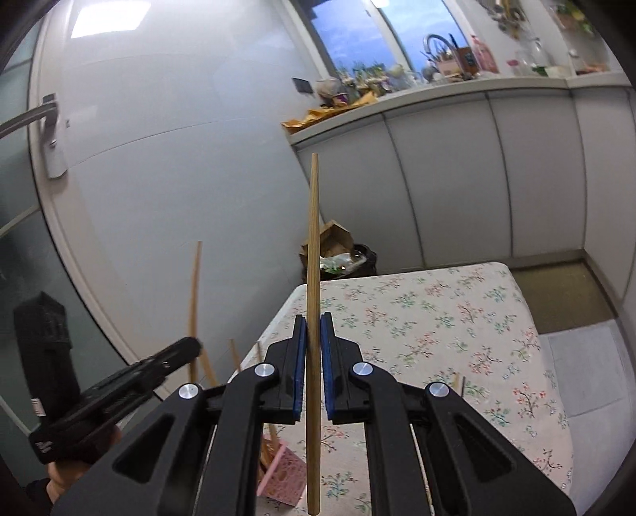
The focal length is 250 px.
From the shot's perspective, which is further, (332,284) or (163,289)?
(332,284)

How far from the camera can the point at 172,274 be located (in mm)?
512

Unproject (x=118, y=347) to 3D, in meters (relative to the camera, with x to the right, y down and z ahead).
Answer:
(-0.310, 0.136, 0.279)

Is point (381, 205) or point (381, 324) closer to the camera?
point (381, 324)

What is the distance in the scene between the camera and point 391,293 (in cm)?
53.8

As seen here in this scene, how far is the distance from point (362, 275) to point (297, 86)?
1.03 meters

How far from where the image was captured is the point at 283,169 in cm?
89.2

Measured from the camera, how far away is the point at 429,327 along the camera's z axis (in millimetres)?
409

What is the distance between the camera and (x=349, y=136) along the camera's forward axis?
83.7 cm

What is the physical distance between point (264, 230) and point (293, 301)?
0.858 feet

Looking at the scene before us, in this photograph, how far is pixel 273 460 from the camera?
19.8 centimetres

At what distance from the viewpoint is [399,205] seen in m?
0.90

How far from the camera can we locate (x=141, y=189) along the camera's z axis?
44.6 centimetres

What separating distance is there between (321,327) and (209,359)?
57.3cm

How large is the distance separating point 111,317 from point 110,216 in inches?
9.56

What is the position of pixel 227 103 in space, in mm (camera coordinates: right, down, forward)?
(-291, -539, 666)

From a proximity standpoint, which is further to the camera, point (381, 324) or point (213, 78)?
point (213, 78)
